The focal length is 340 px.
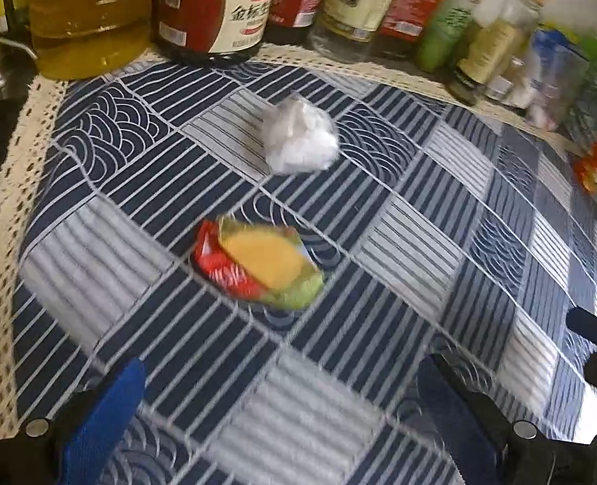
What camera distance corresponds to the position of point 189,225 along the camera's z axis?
19.7 cm

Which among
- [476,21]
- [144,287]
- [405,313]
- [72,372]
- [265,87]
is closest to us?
[72,372]

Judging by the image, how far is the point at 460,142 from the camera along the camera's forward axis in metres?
0.328

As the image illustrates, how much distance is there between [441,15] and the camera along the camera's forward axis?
0.309 metres

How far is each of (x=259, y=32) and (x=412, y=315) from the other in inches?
10.37

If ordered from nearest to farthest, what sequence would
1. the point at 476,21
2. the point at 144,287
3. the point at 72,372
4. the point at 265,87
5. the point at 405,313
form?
the point at 72,372 < the point at 144,287 < the point at 405,313 < the point at 265,87 < the point at 476,21

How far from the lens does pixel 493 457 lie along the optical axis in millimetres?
59

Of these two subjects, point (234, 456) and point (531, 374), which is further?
point (531, 374)

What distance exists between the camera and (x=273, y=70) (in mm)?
288

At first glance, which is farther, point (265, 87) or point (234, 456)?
point (265, 87)

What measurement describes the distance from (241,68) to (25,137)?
193mm

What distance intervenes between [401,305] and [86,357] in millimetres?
193

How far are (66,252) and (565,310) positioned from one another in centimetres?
43.9

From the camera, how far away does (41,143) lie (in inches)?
7.33

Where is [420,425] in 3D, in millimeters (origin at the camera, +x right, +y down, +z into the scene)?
(78, 114, 183)

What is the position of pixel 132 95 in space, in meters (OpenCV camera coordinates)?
(-0.127, -0.116, 0.225)

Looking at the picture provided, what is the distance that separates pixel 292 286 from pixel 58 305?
0.429 ft

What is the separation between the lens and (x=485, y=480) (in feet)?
0.197

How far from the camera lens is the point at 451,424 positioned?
82 mm

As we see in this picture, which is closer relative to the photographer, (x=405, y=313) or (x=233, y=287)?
(x=233, y=287)

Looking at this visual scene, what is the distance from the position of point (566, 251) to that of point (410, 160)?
9.64 inches

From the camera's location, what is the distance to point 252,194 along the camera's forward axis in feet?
0.724

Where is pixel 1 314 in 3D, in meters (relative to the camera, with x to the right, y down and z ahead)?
(-0.164, 0.037, 0.132)
